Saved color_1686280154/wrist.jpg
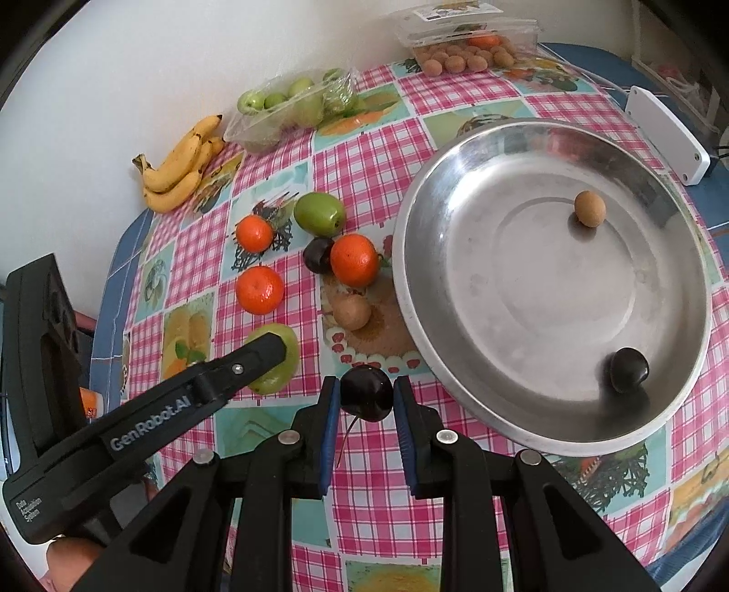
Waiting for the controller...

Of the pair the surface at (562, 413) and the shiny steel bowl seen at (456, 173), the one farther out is the shiny steel bowl seen at (456, 173).
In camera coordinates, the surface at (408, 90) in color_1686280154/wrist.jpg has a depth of 26 cm.
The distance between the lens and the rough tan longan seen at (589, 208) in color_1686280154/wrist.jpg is 13 cm.
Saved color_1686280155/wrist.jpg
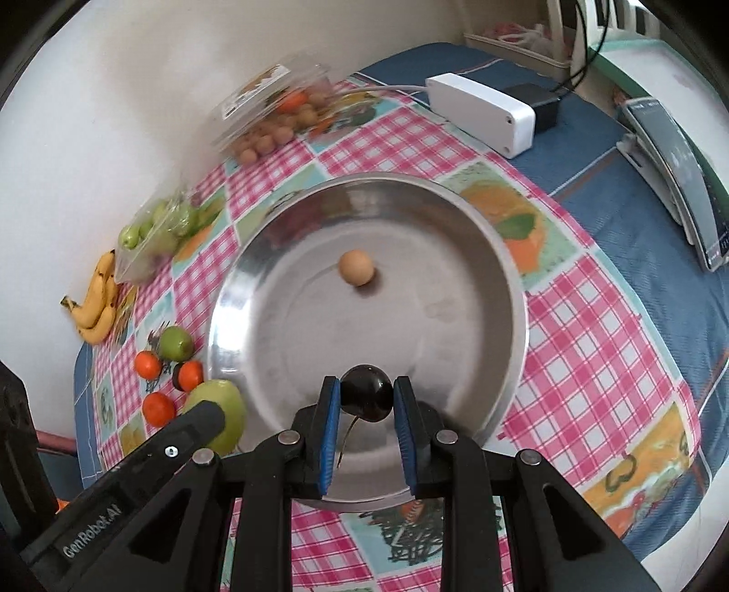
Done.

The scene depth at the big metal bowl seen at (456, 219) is 17 cm.
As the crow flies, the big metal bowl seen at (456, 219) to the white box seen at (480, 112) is 12 cm.
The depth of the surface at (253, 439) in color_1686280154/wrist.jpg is 20 cm.
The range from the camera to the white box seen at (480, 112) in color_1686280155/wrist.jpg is 18 cm.
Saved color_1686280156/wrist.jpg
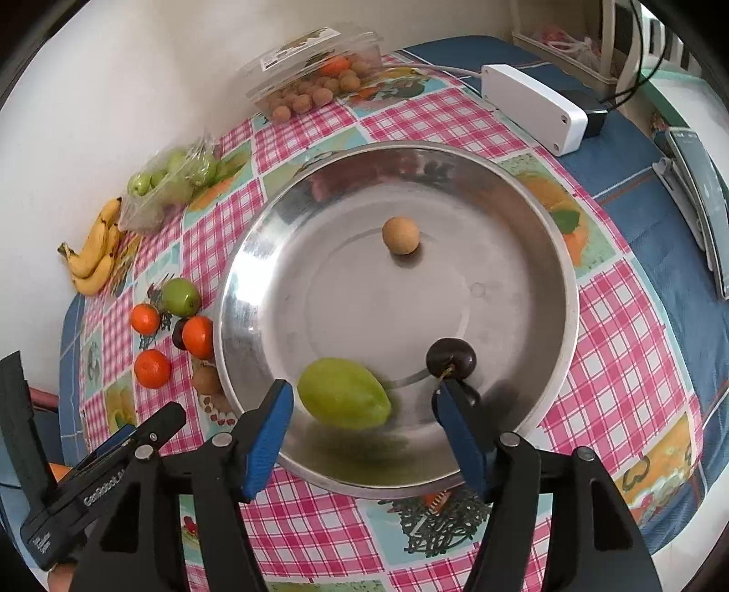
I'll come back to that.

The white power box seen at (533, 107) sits 16 cm from the camera.
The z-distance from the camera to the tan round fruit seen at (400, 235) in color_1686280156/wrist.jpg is 17 cm.
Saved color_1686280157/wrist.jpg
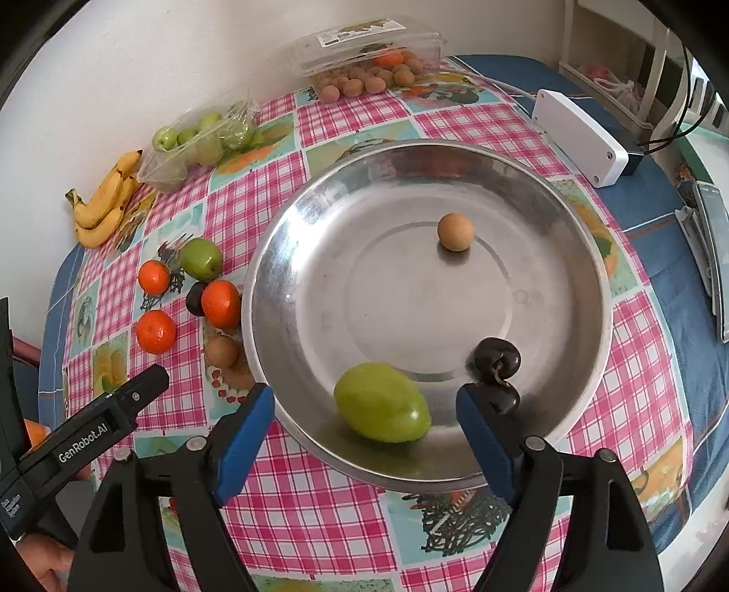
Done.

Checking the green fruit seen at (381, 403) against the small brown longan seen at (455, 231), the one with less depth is the green fruit.
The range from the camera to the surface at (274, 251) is 19 cm.
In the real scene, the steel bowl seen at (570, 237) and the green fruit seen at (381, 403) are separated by 16 cm, point to point.
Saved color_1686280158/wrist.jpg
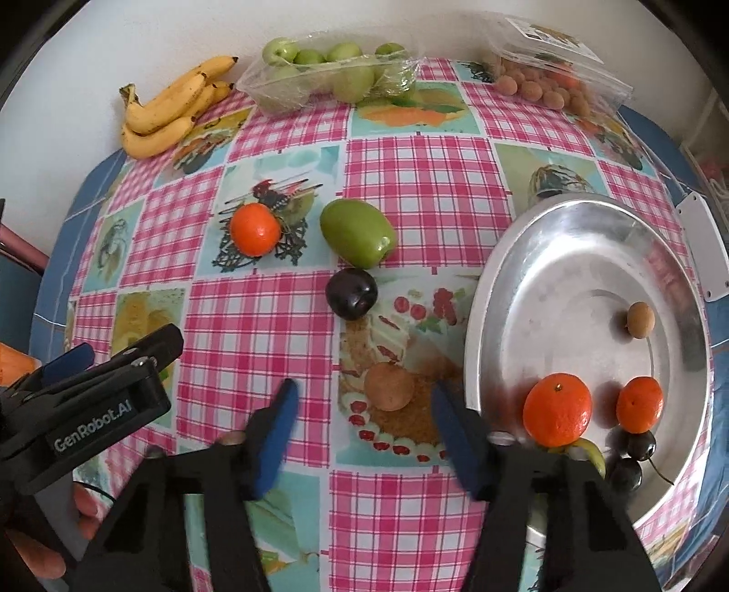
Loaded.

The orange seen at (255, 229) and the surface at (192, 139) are 26 cm apart.
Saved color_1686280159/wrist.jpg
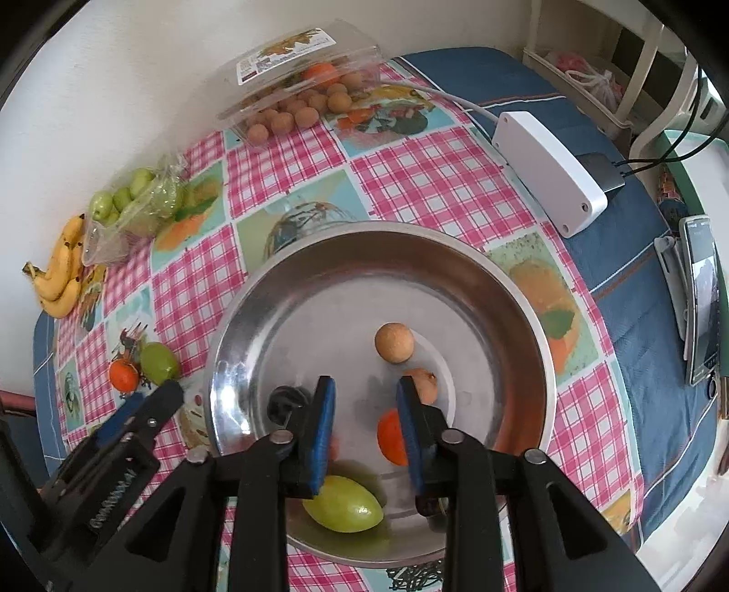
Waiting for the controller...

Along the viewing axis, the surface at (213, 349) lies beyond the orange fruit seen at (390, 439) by 3 cm.
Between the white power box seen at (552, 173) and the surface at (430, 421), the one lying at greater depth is the white power box seen at (552, 173).
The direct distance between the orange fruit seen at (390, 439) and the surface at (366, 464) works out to 5 cm.
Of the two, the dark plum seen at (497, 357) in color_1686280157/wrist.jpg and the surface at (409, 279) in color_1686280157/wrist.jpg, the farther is the surface at (409, 279) in color_1686280157/wrist.jpg.
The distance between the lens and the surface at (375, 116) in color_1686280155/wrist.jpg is 27 cm.
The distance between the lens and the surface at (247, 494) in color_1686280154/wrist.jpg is 5 cm.
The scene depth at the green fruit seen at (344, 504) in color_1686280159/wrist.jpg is 15 cm.
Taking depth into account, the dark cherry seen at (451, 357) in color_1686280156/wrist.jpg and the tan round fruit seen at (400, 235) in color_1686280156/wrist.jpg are 8 cm apart.
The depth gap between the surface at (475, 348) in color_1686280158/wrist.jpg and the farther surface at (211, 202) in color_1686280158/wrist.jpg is 10 cm.
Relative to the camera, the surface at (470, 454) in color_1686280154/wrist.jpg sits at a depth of 7 cm.
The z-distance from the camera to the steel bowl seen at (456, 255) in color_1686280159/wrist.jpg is 17 cm.
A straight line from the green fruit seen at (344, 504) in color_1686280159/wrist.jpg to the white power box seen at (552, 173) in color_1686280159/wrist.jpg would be 28 cm long.
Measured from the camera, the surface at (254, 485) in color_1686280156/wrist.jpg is 6 cm away.
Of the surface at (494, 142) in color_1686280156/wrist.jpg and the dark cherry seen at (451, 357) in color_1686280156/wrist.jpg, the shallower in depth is the dark cherry seen at (451, 357) in color_1686280156/wrist.jpg.
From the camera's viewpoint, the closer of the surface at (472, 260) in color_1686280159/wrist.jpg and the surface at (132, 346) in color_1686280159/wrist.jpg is the surface at (472, 260) in color_1686280159/wrist.jpg.
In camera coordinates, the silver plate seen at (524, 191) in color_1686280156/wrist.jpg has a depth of 14 cm.
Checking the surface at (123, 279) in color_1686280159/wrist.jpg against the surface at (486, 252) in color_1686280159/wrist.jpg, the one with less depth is the surface at (486, 252) in color_1686280159/wrist.jpg.
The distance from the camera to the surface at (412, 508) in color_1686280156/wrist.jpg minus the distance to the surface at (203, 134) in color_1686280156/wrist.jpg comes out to -13 cm.
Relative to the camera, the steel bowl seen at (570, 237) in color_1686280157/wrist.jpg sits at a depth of 15 cm.
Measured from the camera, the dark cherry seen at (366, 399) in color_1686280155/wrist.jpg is 12 cm away.
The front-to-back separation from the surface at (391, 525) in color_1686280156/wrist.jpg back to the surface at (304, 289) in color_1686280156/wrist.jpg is 7 cm.
